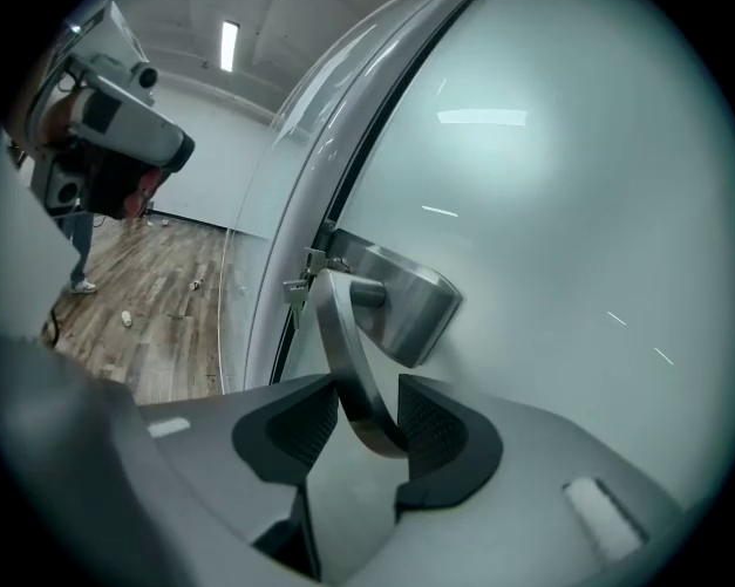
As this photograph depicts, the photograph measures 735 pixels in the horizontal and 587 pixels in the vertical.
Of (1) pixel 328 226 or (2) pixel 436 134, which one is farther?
(1) pixel 328 226

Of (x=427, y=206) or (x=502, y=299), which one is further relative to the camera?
(x=427, y=206)

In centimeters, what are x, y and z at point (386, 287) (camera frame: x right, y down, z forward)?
(1.3, -0.4, 12.6)

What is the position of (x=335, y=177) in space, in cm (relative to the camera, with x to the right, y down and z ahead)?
(-3.6, -13.1, 17.7)

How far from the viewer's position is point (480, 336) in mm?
94

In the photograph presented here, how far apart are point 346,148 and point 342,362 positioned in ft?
0.704

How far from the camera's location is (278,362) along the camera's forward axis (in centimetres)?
25.1

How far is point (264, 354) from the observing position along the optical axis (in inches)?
9.32

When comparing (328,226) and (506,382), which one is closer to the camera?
(506,382)

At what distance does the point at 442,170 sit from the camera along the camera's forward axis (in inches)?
4.47

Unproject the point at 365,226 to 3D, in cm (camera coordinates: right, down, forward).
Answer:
(-0.2, -6.6, 16.7)

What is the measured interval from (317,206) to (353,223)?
0.158 ft

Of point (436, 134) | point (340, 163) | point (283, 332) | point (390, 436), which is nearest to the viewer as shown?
point (390, 436)

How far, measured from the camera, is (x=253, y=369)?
245 mm

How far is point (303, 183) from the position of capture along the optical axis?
177 mm

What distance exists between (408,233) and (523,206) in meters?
0.082

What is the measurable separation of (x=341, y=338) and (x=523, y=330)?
0.321 feet

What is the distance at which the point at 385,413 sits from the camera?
0.081 meters

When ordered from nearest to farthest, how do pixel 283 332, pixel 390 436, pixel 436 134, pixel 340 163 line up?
pixel 390 436 → pixel 436 134 → pixel 340 163 → pixel 283 332

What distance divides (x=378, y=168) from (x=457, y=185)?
9.5 cm

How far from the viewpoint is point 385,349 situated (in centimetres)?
12.2

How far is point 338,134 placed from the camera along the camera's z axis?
155mm

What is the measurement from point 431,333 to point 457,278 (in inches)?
1.64
